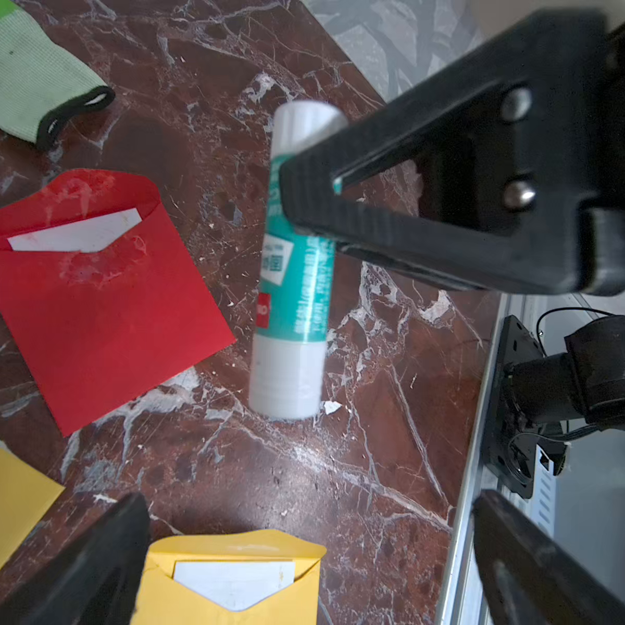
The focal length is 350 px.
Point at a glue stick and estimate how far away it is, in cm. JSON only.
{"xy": [297, 259], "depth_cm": 10.3}
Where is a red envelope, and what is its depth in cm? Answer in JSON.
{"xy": [112, 317], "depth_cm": 21.1}
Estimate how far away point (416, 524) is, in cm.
28.1
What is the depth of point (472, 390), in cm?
37.6
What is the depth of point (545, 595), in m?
0.066
